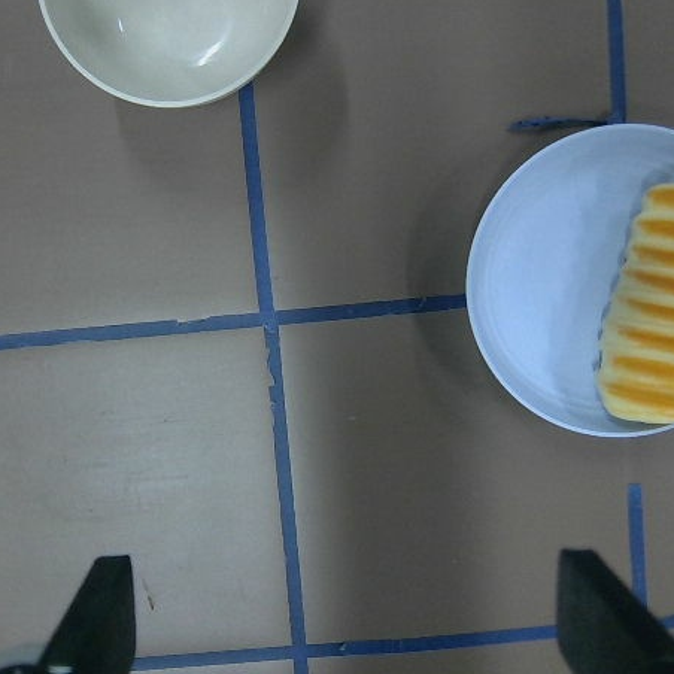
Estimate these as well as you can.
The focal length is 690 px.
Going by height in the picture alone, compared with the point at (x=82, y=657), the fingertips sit higher.
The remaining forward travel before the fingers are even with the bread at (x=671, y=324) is 0.278 m.
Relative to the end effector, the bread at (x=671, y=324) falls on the right.
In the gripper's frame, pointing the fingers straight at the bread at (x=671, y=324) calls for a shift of 0.230 m right and 0.025 m up.
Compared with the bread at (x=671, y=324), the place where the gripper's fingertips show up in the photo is lower.
